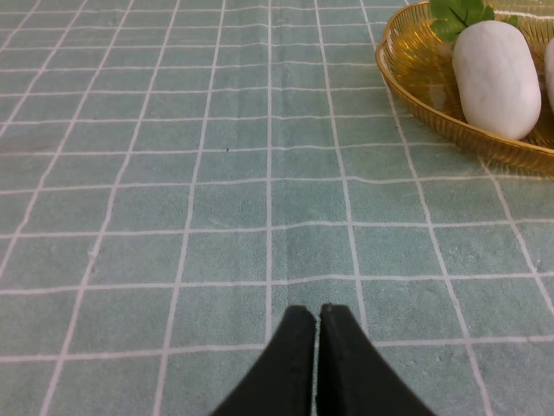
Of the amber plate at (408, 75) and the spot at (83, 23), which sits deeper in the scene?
spot at (83, 23)
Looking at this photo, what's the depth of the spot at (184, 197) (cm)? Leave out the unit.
32.7
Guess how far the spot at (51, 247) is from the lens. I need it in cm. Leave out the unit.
29.7
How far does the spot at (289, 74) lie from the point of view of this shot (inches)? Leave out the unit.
17.4
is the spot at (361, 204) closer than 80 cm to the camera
yes
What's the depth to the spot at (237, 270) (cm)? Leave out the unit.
28.2
